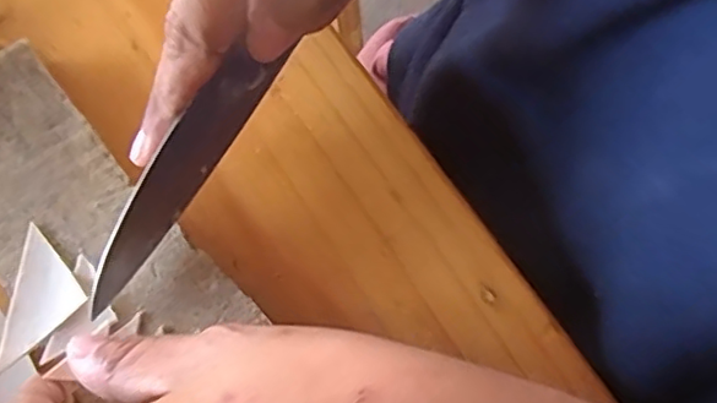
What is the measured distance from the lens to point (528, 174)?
263 mm

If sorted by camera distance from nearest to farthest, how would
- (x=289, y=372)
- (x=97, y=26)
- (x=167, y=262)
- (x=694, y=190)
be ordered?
1. (x=289, y=372)
2. (x=694, y=190)
3. (x=167, y=262)
4. (x=97, y=26)

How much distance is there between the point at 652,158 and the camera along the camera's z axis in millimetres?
206

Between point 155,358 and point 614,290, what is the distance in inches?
5.44

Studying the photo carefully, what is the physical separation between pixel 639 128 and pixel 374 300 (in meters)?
0.092

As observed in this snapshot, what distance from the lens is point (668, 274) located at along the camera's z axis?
0.673 ft

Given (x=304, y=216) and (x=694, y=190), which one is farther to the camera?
(x=304, y=216)

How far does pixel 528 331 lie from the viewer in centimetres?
23.3

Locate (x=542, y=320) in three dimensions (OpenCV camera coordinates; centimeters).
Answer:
(5.7, 3.8, 23.6)

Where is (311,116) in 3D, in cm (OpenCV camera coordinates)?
(-1.7, -3.0, 25.5)

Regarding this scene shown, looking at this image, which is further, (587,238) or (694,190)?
(587,238)

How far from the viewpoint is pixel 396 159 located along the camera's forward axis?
254mm

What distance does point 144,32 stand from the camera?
0.881ft

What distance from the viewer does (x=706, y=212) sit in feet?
0.632

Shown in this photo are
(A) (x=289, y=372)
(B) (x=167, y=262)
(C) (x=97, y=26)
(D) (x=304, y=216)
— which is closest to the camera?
(A) (x=289, y=372)

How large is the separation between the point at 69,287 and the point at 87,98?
76mm

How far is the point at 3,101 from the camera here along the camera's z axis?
0.779ft

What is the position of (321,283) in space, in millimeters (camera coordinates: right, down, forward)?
(-12, 27, 237)

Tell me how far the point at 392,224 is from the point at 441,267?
0.070ft

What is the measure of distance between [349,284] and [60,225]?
0.094m

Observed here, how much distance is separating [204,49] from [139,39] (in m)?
0.074

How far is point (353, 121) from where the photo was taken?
0.257 meters
